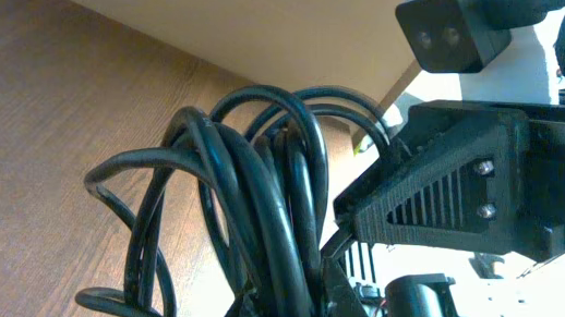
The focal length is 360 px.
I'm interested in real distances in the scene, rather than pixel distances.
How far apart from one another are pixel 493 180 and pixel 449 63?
6.2 centimetres

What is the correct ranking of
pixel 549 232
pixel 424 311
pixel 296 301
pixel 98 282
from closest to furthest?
1. pixel 296 301
2. pixel 549 232
3. pixel 424 311
4. pixel 98 282

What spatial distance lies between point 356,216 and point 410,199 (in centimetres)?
2.6

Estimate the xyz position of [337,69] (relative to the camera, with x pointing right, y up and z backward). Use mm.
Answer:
(125, 202, -790)

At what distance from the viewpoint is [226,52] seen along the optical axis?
78.9 cm

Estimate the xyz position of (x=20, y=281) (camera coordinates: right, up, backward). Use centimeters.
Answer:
(-26.1, -12.3, -37.2)

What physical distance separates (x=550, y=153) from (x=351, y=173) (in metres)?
0.610

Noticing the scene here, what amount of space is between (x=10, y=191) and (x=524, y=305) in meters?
0.577

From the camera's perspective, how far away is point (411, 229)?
15.2 centimetres

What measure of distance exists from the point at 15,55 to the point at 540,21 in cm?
68.8

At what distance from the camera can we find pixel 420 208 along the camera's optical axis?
0.499 ft

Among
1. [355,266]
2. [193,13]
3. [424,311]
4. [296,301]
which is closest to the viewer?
[296,301]

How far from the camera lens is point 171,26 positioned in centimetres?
76.2

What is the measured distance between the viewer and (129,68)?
67.4 centimetres

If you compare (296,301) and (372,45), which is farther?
(372,45)

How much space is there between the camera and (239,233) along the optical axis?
8.1 centimetres

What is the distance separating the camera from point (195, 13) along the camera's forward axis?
2.423ft

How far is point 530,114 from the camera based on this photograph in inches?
5.88

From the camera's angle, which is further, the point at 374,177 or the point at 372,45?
the point at 372,45

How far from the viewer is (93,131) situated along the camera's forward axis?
0.537 m

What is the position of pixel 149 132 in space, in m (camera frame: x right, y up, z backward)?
(-0.212, 0.042, -0.584)

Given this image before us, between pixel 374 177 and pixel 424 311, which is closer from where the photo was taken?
pixel 374 177
